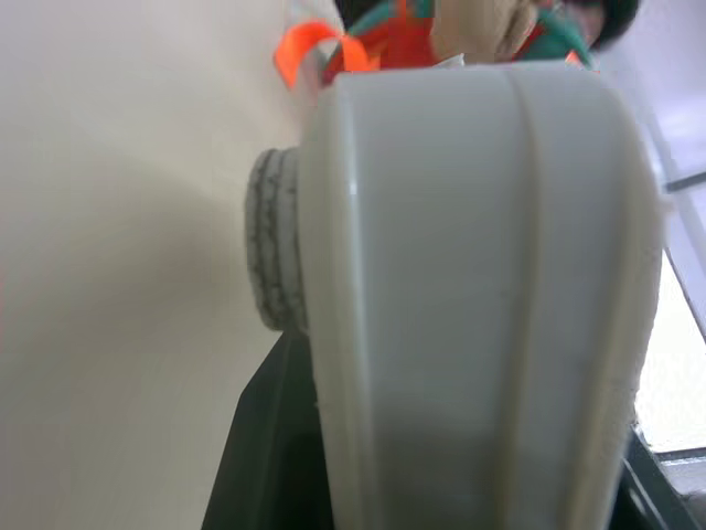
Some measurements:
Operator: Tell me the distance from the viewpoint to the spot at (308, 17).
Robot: 335 mm.
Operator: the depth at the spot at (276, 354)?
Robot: 71 mm.
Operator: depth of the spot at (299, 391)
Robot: 64 mm.
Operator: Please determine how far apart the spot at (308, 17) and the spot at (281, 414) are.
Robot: 349 mm.
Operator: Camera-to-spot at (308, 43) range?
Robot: 324 mm.
